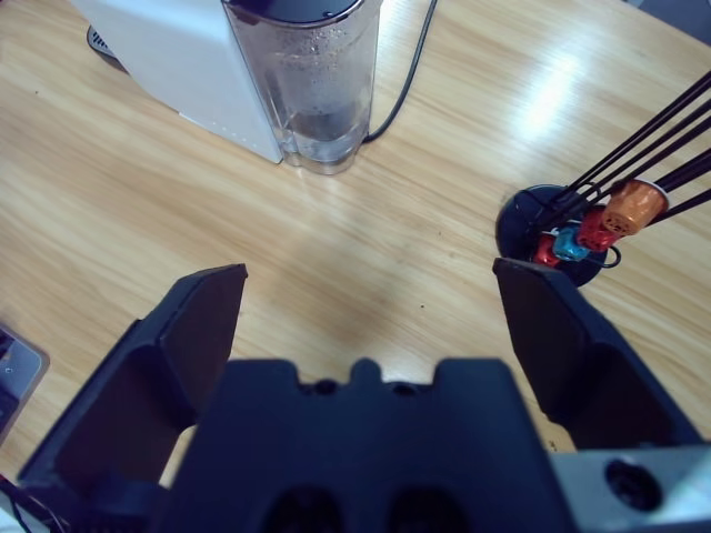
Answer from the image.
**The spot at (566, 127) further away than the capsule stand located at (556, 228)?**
yes

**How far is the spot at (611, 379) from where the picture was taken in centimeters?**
7.1 centimeters

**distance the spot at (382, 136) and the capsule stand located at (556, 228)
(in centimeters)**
19.7 centimeters

